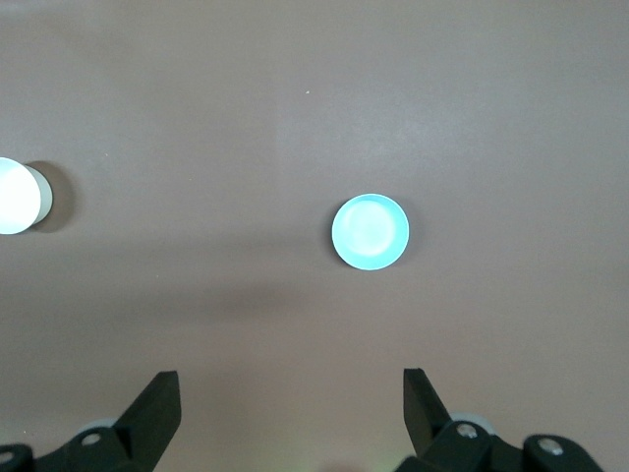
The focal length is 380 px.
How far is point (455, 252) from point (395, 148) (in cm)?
20.0

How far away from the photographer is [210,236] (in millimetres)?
641

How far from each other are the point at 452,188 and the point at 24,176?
68.5 cm

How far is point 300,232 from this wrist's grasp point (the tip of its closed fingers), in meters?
0.48

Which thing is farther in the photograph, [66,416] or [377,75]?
[66,416]

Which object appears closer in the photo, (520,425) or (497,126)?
(497,126)

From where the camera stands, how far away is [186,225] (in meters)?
0.64

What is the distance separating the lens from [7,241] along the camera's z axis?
64.8 cm

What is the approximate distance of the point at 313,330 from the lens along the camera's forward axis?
0.66 m

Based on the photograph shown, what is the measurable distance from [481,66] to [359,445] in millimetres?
684

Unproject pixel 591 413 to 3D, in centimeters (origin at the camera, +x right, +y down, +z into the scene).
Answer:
(49.3, 31.7, 67.8)

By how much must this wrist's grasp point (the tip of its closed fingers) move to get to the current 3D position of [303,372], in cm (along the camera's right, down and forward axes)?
(-1.4, 18.0, 51.1)

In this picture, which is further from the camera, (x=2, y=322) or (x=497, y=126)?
(x=2, y=322)

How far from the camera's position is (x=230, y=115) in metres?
0.61

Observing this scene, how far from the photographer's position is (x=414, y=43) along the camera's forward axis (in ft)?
1.93

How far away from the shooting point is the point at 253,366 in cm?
67.5

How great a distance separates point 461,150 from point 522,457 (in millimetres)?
579

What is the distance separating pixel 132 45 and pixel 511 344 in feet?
2.63

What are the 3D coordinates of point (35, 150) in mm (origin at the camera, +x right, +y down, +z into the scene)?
(-465, -143, 623)

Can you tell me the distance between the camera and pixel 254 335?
0.67m

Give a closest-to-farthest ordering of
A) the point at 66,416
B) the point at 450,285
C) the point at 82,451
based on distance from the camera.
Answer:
the point at 82,451, the point at 450,285, the point at 66,416

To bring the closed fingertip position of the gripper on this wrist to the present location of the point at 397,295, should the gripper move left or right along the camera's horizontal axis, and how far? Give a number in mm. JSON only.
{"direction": "right", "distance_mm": 149}

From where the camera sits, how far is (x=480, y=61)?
0.59 m

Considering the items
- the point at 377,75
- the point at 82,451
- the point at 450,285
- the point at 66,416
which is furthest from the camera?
the point at 66,416

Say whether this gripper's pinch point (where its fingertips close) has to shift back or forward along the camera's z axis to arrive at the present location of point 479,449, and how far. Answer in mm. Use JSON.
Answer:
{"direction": "back", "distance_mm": 67}

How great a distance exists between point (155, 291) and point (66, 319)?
173 millimetres

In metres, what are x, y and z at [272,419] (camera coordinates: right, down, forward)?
(-0.081, 0.332, 0.691)
